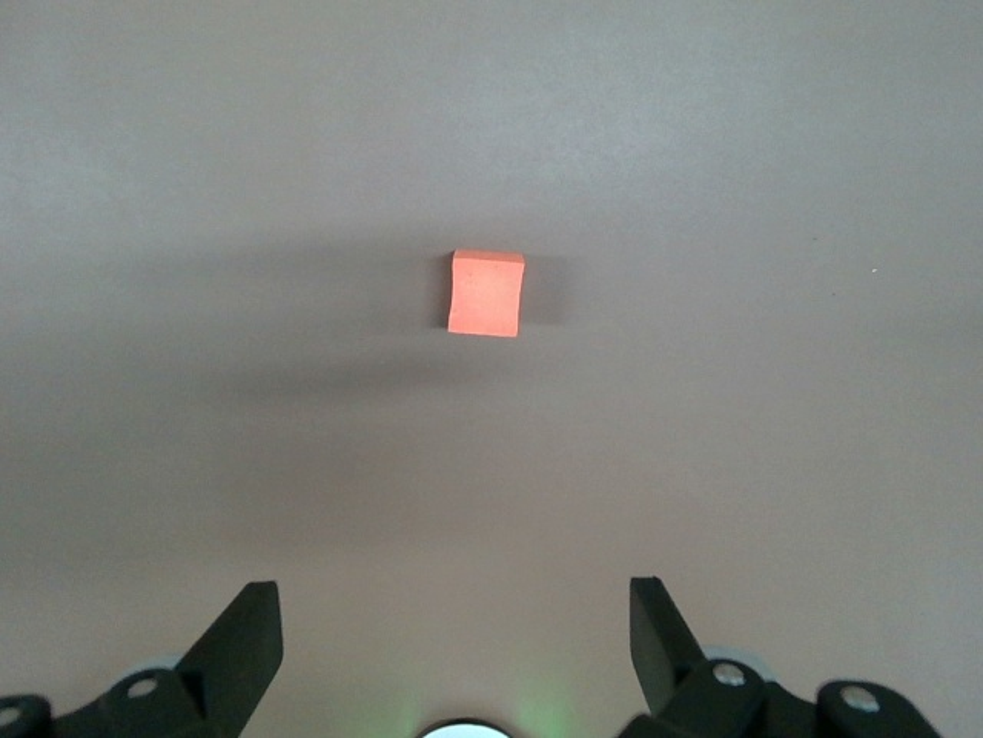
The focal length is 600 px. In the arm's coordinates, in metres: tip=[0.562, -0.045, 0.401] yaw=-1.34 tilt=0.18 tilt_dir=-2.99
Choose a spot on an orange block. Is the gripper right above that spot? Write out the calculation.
Orange block: at (486, 292)
Where the gripper would land: (483, 319)
Gap right in the picture ≈ 0.002 m
Gap up in the picture ≈ 0.022 m
Picture right, in the arm's axes = (cos(yaw), sin(yaw)) = (cos(-1.34), sin(-1.34)) = (0.229, -0.973)
Picture up, in the arm's axes = (-sin(yaw), cos(yaw)) = (0.973, 0.229)
Move = gap right × picture right + gap up × picture up = 0.002 × (0.229, -0.973) + 0.022 × (0.973, 0.229) = (0.022, 0.003) m
New position = tip + move = (0.562, -0.045) + (0.022, 0.003) = (0.584, -0.042) m
Length of the move = √(0.022² + 0.003²) = 0.022 m
Lined up (within 0.02 m)? 0.022 ≥ 0.02, so no
